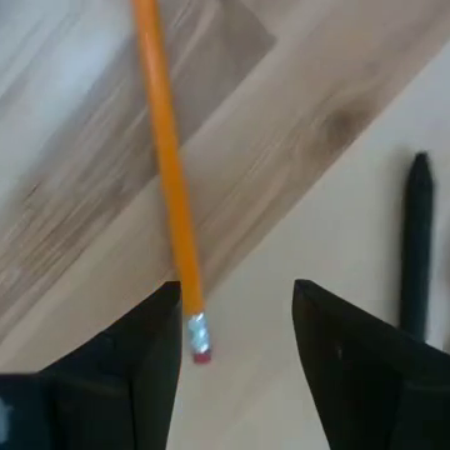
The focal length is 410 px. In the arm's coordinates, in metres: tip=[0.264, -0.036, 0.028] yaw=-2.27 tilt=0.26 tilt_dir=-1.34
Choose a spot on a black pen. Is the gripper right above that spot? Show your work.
Black pen: at (416, 256)
Spot straight below the gripper: (217, 267)
Error right in the picture ≈ 0.073 m
Error up in the picture ≈ 0.003 m
Picture right, in the arm's axes = (cos(yaw), sin(yaw)) = (cos(-2.27), sin(-2.27)) = (-0.644, -0.765)
Picture up, in the arm's axes = (-sin(yaw), cos(yaw)) = (0.765, -0.644)
Move = error right × picture right + error up × picture up = 0.073 × (-0.644, -0.765) + 0.003 × (0.765, -0.644) = (-0.045, -0.058) m
New position = tip + move = (0.264, -0.036) + (-0.045, -0.058) = (0.219, -0.094) m
Distance to move = √((-0.045)² + (-0.058)²) = 0.073 m
Lined up (within 0.02 m)? 0.073 ≥ 0.02, so no
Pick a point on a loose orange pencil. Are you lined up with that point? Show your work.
Loose orange pencil: at (169, 175)
Spot straight below the gripper: (217, 267)
Error right in the picture ≈ -0.018 m
Error up in the picture ≈ 0.033 m
Picture right, in the arm's axes = (cos(yaw), sin(yaw)) = (cos(-2.27), sin(-2.27)) = (-0.644, -0.765)
Picture up, in the arm's axes = (-sin(yaw), cos(yaw)) = (0.765, -0.644)
Move = error right × picture right + error up × picture up = -0.018 × (-0.644, -0.765) + 0.033 × (0.765, -0.644) = (0.037, -0.007) m
New position = tip + move = (0.264, -0.036) + (0.037, -0.007) = (0.301, -0.043) m
Distance to move = √(0.037² + (-0.007)²) = 0.038 m
Lined up (within 0.02 m)? 0.038 ≥ 0.02, so no
